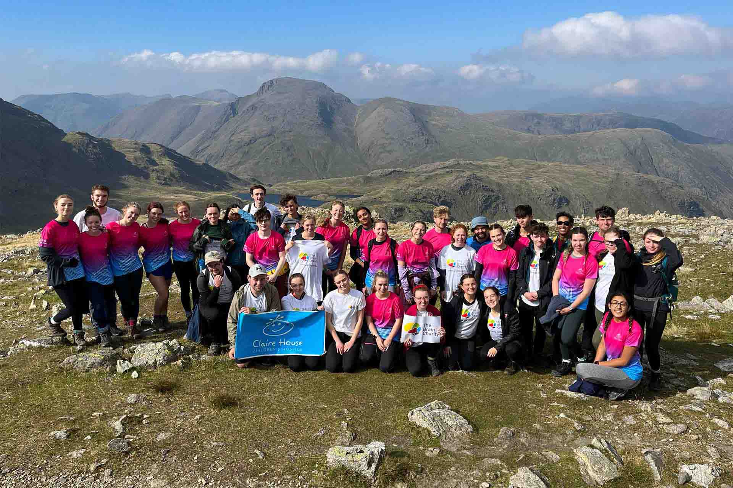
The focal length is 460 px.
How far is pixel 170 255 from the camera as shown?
11.5 meters

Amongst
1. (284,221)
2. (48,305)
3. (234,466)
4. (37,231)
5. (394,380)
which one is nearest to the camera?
(234,466)

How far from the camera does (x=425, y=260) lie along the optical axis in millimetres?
10695

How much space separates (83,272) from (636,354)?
11.3 meters

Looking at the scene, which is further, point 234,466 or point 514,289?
point 514,289

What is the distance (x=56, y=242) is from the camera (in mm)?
9625

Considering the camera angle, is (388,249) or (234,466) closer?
(234,466)

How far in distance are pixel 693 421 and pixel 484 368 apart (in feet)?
12.3

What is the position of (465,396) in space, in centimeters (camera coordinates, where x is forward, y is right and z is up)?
(864, 186, -288)

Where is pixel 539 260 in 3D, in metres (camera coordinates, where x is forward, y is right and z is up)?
(9.64, 3.64, -0.34)

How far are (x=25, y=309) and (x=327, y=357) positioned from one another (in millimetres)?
10629

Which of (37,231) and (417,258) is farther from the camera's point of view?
(37,231)

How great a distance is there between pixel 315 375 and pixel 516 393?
13.2 ft

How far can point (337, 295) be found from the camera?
32.3 feet

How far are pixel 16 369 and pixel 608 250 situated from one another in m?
12.1

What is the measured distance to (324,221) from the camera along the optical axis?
11547mm

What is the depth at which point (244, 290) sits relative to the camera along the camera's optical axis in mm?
9953

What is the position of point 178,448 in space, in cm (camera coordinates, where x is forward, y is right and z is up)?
(685, -281, -307)

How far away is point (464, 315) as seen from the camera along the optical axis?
980 cm

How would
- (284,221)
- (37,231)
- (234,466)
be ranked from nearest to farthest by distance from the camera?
(234,466), (284,221), (37,231)

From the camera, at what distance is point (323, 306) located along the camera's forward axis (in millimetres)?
10008

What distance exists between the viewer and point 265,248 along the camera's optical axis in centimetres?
1083

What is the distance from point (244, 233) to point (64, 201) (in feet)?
12.8
